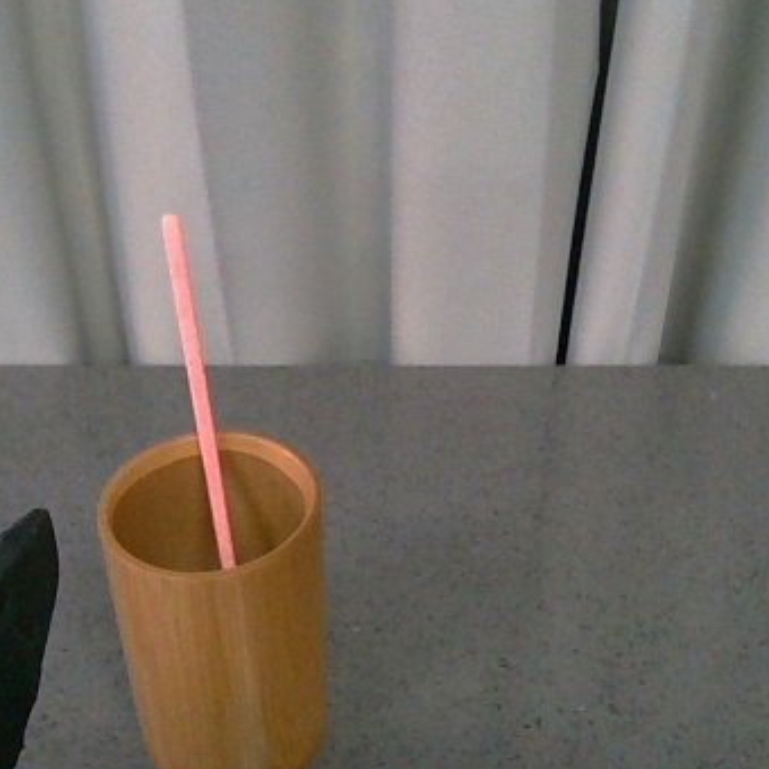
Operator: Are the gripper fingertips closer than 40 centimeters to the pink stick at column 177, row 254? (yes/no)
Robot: yes
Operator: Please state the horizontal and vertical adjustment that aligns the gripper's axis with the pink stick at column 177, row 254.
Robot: 7.0 centimeters to the left, 7.8 centimeters down
